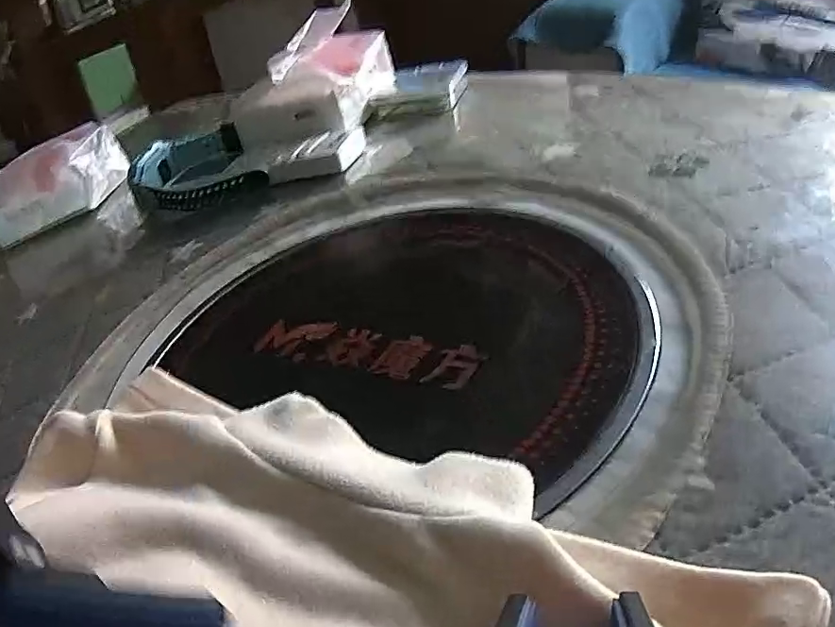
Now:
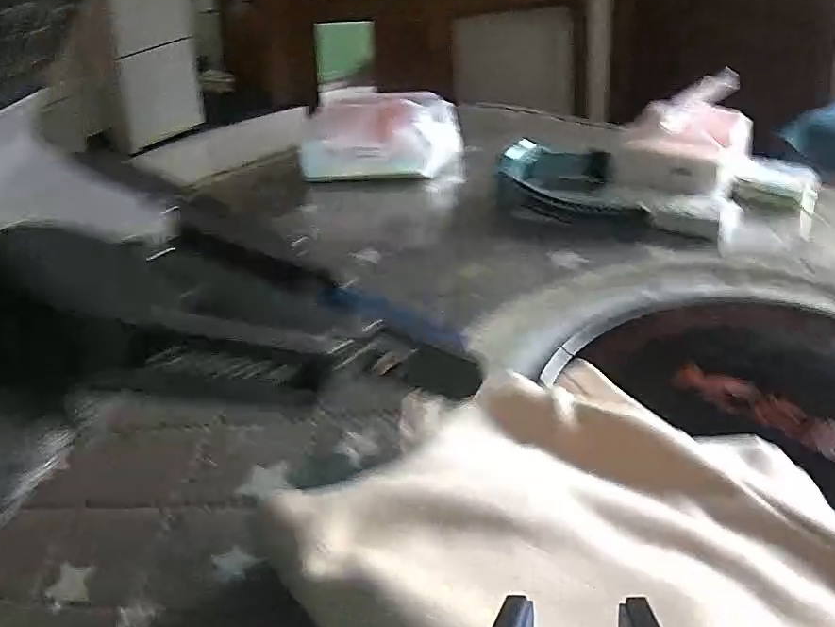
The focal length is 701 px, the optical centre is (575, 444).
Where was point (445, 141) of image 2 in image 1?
[106, 165]
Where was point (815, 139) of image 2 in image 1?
[550, 26]
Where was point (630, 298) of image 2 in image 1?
[239, 268]
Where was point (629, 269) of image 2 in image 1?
[243, 238]
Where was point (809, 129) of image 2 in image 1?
[543, 19]
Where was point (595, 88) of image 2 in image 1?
hidden
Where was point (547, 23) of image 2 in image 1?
out of view
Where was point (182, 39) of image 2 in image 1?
out of view
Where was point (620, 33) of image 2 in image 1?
out of view
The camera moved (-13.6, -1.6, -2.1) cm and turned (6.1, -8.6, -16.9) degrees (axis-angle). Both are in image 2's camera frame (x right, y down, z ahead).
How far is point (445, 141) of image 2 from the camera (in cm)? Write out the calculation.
Match in image 1: (106, 165)
Lens distortion: too large to triangulate
Depth by eye ≈ 57.7 cm
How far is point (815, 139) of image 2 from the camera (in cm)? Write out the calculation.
Match in image 1: (550, 26)
Lens distortion: too large to triangulate
Depth by eye ≈ 128.0 cm
